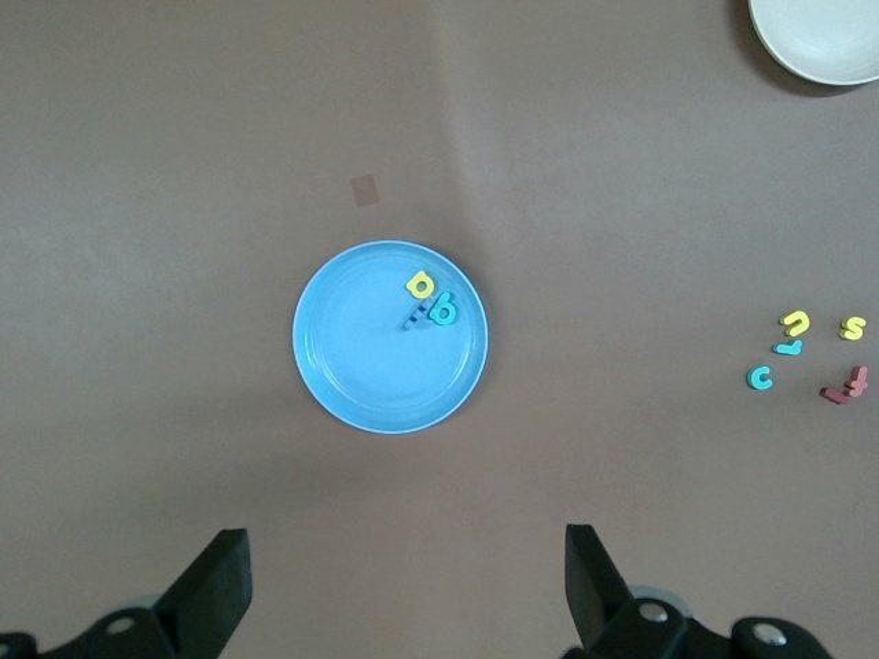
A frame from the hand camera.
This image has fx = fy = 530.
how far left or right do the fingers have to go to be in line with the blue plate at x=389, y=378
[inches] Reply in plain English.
About 2 inches left.
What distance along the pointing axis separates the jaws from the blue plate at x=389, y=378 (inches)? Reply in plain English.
16 inches from the fingertips.
